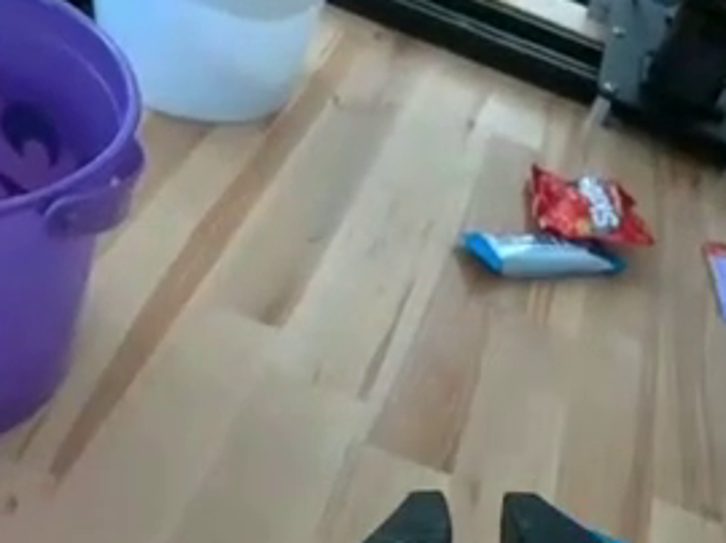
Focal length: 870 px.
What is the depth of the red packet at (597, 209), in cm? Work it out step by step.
Actual size ≈ 6.5 cm
Edges: (529, 197), (640, 218)
Size in the image = √((640 - 529)² + (218 - 197)²) = 113 px
Depth = focal length · actual size / size in the image = 870 · 6.5 / 113 = 50.0 cm
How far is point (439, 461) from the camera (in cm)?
36.4
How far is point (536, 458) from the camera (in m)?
0.381
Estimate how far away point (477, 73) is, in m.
0.616
